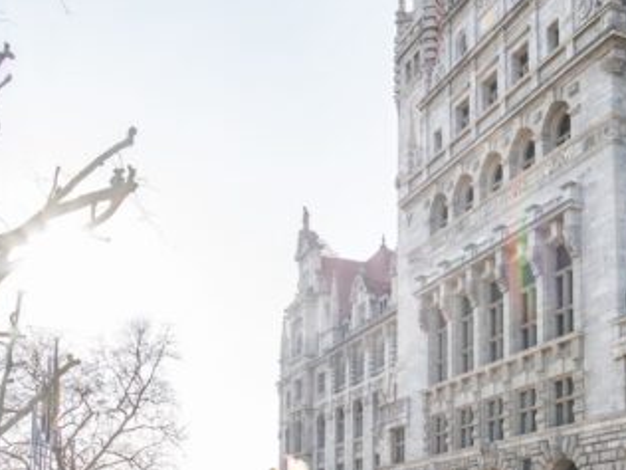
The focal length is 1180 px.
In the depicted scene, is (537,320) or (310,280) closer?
(537,320)

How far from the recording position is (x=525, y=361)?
1712 inches

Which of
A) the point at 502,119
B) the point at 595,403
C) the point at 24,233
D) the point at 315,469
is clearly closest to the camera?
the point at 24,233

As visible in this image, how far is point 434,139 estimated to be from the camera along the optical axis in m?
54.4

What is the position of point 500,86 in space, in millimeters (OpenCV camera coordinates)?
(7584, -6013, 47640)

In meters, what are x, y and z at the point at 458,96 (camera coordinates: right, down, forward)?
(6.41, -6.10, 51.80)

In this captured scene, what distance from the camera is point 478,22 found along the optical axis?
50578mm

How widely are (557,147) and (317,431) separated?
121ft

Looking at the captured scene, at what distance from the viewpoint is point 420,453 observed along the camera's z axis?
170 feet

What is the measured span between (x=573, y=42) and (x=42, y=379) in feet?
71.3

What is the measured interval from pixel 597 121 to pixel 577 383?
29.5 ft

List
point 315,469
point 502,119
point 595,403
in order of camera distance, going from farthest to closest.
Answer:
point 315,469
point 502,119
point 595,403

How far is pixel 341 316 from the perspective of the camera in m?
74.1

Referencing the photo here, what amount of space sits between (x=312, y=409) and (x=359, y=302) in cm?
950

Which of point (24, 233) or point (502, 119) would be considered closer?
point (24, 233)

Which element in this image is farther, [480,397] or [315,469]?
[315,469]

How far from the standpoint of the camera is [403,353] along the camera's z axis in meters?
54.9

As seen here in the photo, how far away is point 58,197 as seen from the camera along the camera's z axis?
11.2 m

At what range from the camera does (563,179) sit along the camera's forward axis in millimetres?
42484

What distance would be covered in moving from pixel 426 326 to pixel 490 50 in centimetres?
1249

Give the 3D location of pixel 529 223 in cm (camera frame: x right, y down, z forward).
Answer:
(807, -44, 4372)

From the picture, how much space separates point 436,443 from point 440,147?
13295 millimetres

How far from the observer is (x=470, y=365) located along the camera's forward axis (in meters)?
49.0
